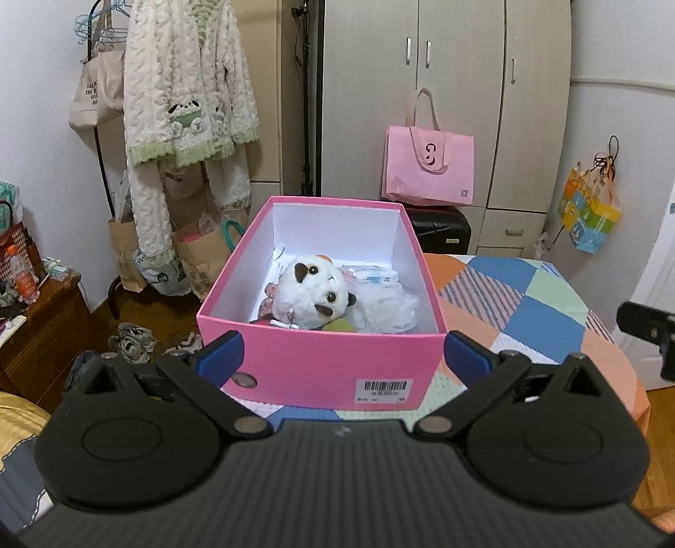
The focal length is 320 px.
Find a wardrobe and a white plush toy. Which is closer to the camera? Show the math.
Wardrobe: at (493, 61), depth ~ 91.4 cm
White plush toy: at (312, 295), depth ~ 29.2 cm
Compare the depths: 29.2 < 91.4
Answer: white plush toy
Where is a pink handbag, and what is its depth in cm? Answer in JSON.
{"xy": [427, 164], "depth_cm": 102.4}
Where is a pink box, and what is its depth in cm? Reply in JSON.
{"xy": [298, 368], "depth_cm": 25.0}
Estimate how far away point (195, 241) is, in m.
1.031
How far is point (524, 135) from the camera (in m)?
1.052
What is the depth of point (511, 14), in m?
0.797
